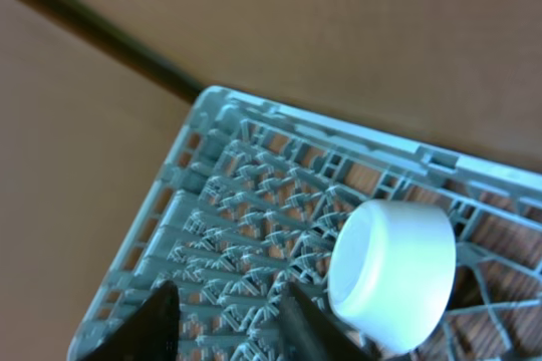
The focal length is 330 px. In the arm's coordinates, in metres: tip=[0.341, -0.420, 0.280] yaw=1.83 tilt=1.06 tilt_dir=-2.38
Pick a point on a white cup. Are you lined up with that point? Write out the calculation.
White cup: pixel (392, 267)
Going straight down, the gripper lands at: (407, 317)
Offset right in the image ~ -0.001 m
Offset up in the image ~ 0.033 m
Image right, in the arm's axes = (cos(yaw), sin(yaw)) = (cos(1.83), sin(1.83)) = (-0.256, 0.967)
Image up, in the arm's axes = (-sin(yaw), cos(yaw)) = (-0.967, -0.256)
Move = offset right * image right + offset up * image up = -0.001 * (-0.256, 0.967) + 0.033 * (-0.967, -0.256) = (-0.032, -0.009) m
Goal = tip + move = (0.341, -0.420) + (-0.032, -0.009) = (0.309, -0.429) m
Distance to move = sqrt((-0.032)**2 + (-0.009)**2) = 0.033 m
Lined up (within 0.02 m)? 0.033 >= 0.02, so no
